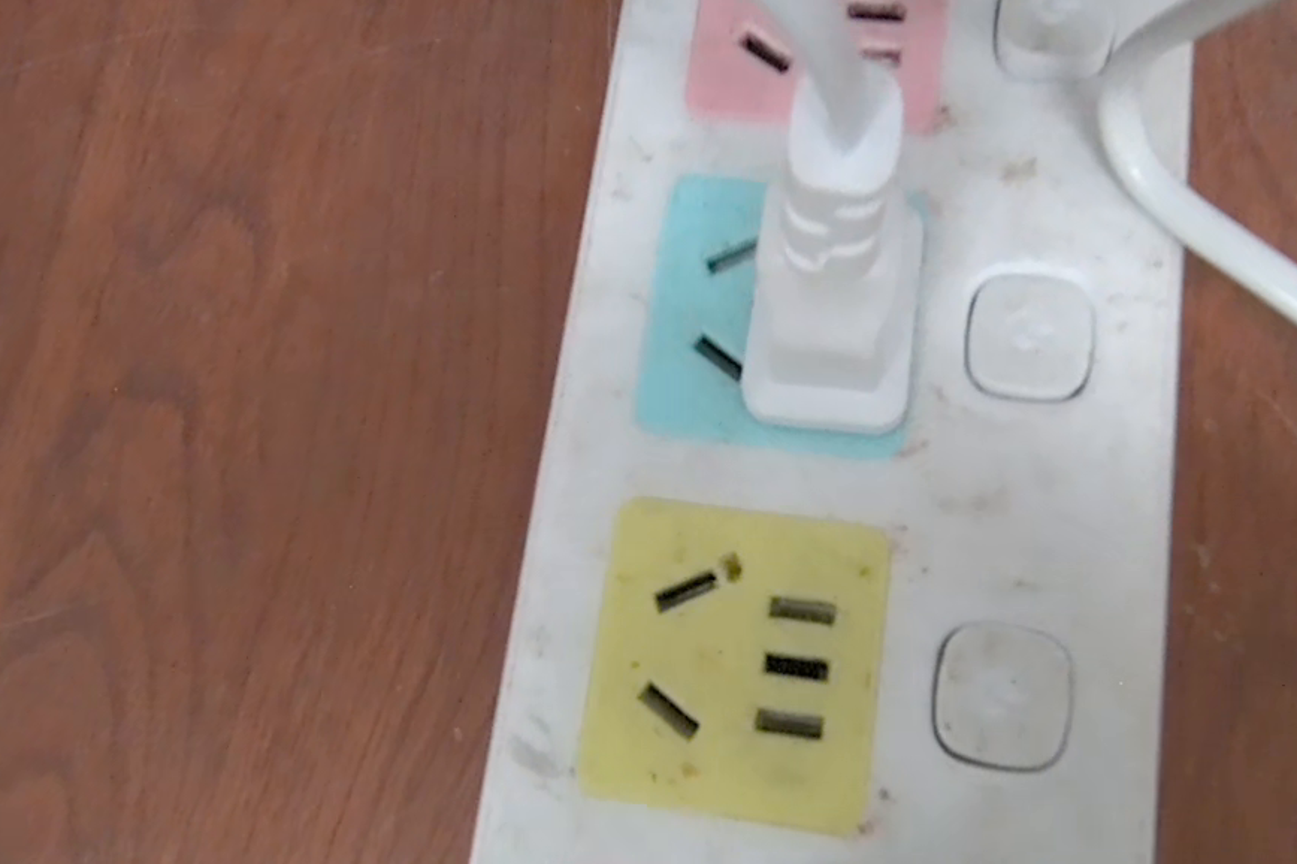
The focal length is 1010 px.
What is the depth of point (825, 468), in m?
0.125
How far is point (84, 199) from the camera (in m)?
0.175
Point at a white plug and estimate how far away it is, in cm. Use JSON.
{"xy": [836, 269], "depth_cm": 11.2}
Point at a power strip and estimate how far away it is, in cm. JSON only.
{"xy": [825, 730], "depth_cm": 11.7}
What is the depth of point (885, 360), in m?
0.121
